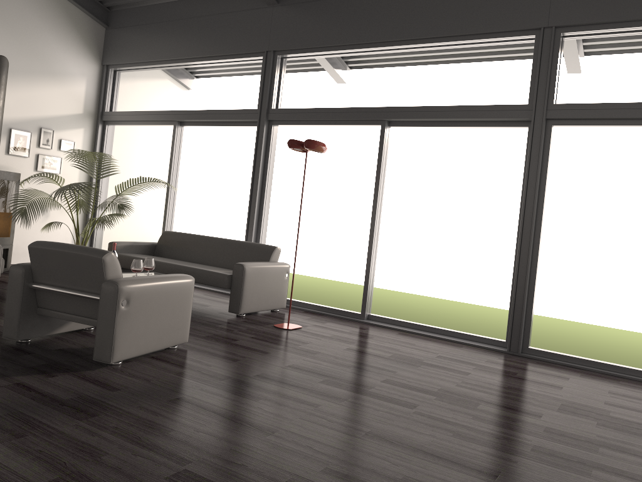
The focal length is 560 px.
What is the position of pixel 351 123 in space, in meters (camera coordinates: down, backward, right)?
(-1.08, -6.31, 0.35)

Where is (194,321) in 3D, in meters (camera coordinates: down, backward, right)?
(0.94, -5.14, -1.17)

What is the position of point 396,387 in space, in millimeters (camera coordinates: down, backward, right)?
(1114, -3688, 501)

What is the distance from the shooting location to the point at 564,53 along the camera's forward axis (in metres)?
6.43

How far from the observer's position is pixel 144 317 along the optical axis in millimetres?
3647

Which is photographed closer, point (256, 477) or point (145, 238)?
point (256, 477)

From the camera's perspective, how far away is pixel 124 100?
8.97 m

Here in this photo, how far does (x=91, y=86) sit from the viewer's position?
844cm

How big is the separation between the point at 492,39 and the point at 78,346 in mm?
4615

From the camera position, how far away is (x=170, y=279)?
389 cm

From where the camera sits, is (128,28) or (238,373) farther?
(128,28)

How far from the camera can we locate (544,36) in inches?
205

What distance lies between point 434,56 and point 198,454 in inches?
258

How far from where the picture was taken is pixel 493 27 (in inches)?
214

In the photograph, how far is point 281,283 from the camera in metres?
6.09

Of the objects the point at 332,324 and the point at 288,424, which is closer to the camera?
the point at 288,424

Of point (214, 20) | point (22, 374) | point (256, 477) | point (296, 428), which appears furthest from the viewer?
point (214, 20)

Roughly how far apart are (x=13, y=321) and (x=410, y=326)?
373 centimetres

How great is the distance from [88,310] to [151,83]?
6596mm

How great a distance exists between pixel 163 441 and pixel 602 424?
2.59 meters

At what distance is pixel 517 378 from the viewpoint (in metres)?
4.28

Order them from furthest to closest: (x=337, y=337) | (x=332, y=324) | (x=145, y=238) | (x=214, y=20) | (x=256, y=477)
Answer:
1. (x=145, y=238)
2. (x=214, y=20)
3. (x=332, y=324)
4. (x=337, y=337)
5. (x=256, y=477)

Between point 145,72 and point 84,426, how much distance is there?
7.78 m
